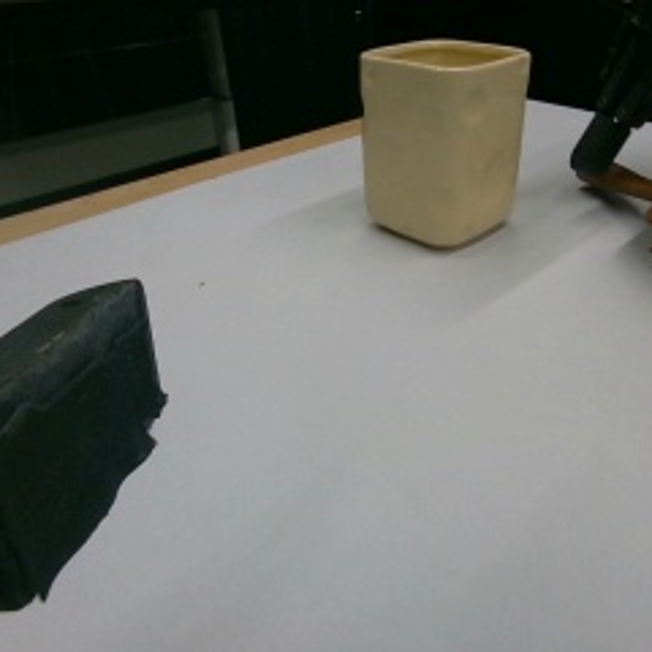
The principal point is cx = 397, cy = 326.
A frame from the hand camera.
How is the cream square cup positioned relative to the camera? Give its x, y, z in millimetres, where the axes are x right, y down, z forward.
(24, -128, 315)
